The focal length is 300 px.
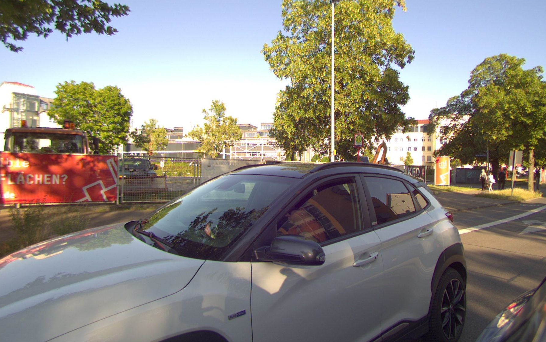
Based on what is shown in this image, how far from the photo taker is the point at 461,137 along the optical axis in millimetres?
38201

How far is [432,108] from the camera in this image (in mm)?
40661

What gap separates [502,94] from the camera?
2066 cm

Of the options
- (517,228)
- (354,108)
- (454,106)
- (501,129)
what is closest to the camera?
(517,228)

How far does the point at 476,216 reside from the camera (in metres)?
10.7

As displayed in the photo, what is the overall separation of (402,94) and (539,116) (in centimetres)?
1214

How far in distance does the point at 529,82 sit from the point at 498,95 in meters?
1.92

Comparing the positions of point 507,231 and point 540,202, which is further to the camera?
point 540,202

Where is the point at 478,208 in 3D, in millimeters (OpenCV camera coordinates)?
(9123, 1585, 13633)

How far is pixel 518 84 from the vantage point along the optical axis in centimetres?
2264

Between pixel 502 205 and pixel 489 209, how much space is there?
299 centimetres

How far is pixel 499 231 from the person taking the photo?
801cm

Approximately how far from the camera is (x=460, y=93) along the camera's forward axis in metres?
39.6

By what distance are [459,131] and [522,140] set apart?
62.3 ft

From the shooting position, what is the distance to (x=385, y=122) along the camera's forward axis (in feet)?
60.8

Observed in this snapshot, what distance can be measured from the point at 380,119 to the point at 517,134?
1210 centimetres

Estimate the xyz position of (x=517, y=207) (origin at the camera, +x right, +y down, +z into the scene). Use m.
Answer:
(11.21, 1.59, 14.16)

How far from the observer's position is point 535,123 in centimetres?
2148

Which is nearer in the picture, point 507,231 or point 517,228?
point 507,231

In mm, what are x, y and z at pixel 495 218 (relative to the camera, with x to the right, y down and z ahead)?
(7552, 1543, 10482)

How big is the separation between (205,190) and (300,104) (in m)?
14.4

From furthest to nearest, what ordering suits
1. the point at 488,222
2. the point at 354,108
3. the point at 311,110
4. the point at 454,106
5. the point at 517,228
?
the point at 454,106 > the point at 311,110 > the point at 354,108 > the point at 488,222 > the point at 517,228
